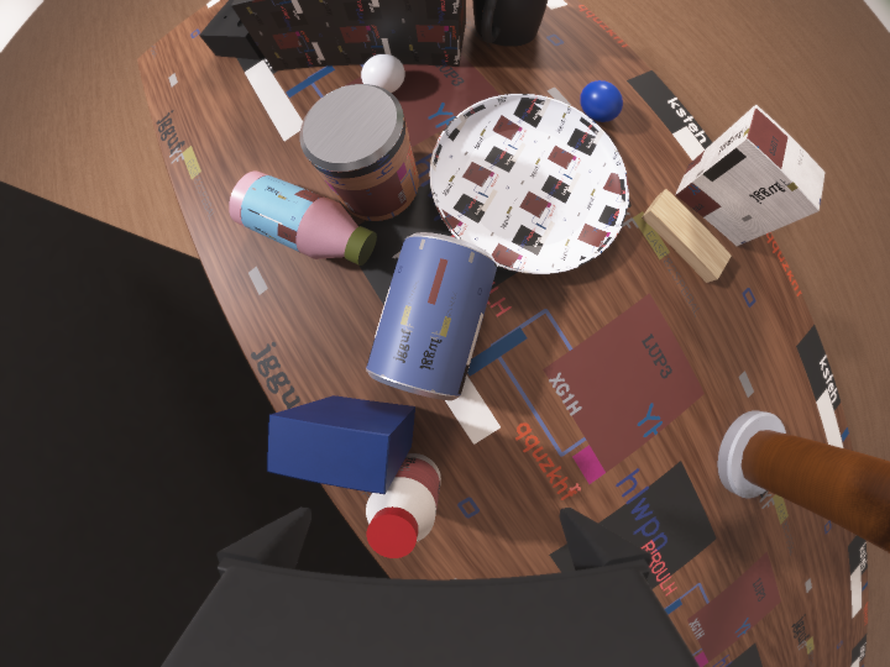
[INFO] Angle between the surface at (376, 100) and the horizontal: 0 degrees
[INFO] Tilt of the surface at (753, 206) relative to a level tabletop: 90 degrees
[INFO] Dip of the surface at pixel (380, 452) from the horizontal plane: 1 degree
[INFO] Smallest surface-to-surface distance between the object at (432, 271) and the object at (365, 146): 3.7cm
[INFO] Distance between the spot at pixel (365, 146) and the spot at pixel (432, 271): 9.5cm
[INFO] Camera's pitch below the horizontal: 86 degrees
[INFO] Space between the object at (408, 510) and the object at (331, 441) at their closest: 0.6cm
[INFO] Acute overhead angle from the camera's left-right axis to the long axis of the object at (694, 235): 41 degrees
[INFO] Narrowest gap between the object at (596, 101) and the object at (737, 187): 9.0cm
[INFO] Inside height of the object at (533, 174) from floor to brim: 2.0cm
